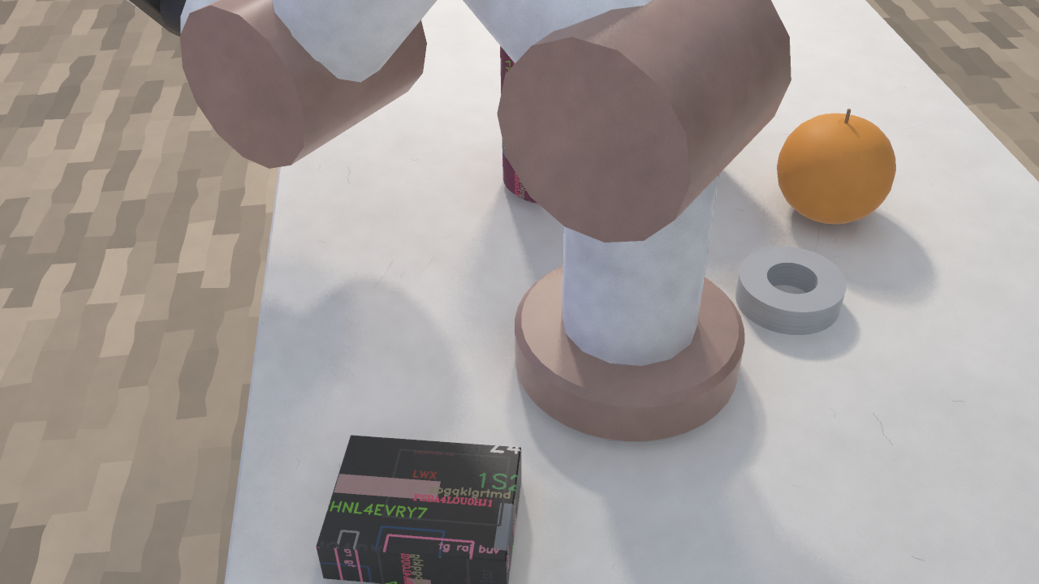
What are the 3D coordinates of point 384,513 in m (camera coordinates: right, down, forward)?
(-0.066, 0.108, 0.475)

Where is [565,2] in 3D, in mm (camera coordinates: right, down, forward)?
(21, -130, 439)

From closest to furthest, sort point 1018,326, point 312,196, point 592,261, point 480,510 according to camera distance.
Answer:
point 480,510 < point 592,261 < point 1018,326 < point 312,196

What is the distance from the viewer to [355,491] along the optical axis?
486 millimetres

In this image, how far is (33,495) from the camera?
1.356 m

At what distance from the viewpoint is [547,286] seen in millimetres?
596

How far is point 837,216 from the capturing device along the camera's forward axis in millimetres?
673

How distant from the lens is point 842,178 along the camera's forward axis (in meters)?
0.654

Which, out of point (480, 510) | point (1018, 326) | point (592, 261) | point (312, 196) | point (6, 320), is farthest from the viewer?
point (6, 320)

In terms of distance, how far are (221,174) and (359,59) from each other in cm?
151.6

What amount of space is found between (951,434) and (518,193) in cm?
33.5

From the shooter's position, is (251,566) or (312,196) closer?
(251,566)

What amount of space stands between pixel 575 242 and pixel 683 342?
0.089 metres

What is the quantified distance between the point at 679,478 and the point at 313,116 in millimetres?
289

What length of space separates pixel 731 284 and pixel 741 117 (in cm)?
21.7

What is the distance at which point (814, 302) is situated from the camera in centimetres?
60.8

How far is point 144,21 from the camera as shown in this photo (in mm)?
2545

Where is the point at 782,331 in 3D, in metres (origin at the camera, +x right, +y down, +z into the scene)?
(0.164, 0.025, 0.613)

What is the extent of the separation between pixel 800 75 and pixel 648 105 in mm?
517

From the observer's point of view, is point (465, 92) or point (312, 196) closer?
point (312, 196)

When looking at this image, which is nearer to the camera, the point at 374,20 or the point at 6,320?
the point at 374,20

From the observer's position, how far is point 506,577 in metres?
0.462

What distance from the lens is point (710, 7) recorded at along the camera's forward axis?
450mm
